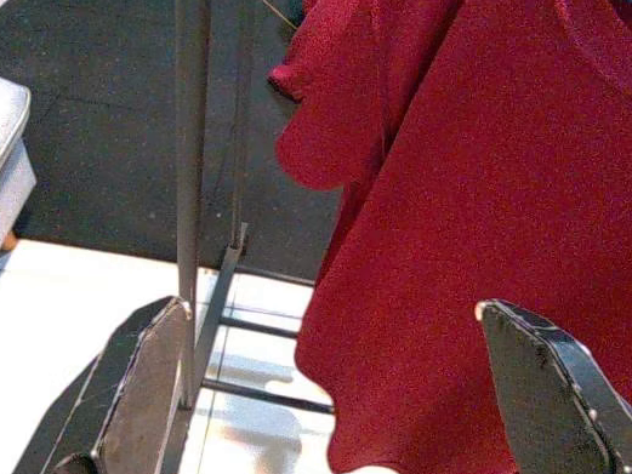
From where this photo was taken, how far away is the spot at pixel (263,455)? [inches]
About 29.4 inches from the camera.

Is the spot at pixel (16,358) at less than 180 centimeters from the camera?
yep

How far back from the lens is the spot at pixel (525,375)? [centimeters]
9.1 centimeters, roughly.

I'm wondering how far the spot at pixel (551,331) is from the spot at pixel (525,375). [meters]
It comes to 0.009 meters.

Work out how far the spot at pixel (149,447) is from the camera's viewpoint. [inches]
Roughly 3.3 inches from the viewpoint.

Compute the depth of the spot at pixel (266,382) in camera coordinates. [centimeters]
I'd estimate 81.7 centimeters.

